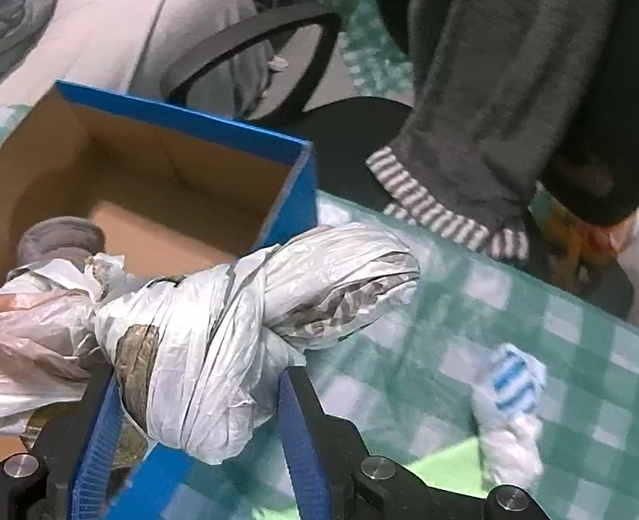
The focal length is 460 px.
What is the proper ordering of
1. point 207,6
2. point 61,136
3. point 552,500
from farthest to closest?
point 207,6, point 61,136, point 552,500

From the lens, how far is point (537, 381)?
0.274m

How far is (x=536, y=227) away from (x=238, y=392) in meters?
0.613

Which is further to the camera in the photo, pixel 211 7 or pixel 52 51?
pixel 211 7

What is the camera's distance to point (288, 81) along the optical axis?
1.401 meters

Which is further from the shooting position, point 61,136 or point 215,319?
point 61,136

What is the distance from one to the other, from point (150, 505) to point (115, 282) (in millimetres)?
184

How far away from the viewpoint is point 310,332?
0.116 metres

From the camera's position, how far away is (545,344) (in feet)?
1.052

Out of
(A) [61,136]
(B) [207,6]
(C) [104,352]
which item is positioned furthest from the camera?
(B) [207,6]

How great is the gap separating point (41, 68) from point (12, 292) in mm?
1010

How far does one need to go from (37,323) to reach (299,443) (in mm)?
77

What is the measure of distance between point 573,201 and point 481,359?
1.082ft

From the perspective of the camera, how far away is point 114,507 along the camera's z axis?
0.584ft

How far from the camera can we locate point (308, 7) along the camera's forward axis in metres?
0.623

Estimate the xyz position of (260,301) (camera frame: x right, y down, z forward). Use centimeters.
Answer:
(-1.4, 1.0, 11.1)

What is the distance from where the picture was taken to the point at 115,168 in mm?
398

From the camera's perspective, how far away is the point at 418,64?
610 millimetres

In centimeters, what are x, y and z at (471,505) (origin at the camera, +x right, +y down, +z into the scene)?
(3.1, 4.5, 7.6)

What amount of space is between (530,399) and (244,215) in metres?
0.255

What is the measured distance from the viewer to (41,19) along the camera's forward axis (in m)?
0.905

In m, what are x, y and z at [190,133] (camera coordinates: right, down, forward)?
(-0.084, -0.086, 0.297)

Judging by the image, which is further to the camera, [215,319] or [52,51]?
[52,51]
